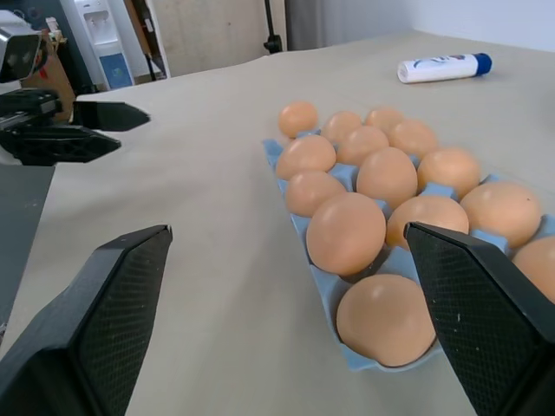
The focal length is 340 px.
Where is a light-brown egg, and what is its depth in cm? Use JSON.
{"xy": [388, 179], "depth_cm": 22.9}
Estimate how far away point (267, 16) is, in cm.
109.8
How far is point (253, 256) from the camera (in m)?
0.244
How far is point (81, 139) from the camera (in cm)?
28.4
